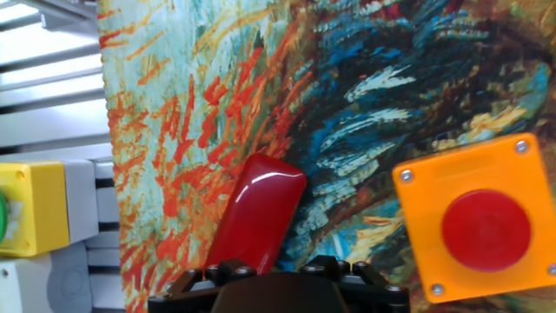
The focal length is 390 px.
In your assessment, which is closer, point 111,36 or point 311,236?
point 311,236

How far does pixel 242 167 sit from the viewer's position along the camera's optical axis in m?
0.315

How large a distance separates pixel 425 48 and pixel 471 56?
0.030 metres

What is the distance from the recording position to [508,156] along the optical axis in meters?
0.202

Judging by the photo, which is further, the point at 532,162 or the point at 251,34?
the point at 251,34

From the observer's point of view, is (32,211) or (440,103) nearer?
(440,103)

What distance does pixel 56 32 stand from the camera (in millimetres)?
360

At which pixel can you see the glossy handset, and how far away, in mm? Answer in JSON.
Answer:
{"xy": [257, 213], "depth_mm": 279}

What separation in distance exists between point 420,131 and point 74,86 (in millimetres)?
301

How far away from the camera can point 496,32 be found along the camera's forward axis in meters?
0.255

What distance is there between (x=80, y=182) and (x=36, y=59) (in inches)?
5.12

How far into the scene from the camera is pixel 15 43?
375 mm

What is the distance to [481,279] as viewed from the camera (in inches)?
8.19

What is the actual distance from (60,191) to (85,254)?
0.075 m

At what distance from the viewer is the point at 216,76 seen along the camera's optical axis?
317 millimetres

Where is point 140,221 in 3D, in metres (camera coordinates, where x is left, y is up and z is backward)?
(0.124, -0.052, -0.346)

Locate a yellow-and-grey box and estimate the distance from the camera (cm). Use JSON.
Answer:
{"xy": [30, 209], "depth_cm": 29.5}

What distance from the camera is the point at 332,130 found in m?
0.290

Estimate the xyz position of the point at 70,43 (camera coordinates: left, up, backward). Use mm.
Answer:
(191, 107, -356)
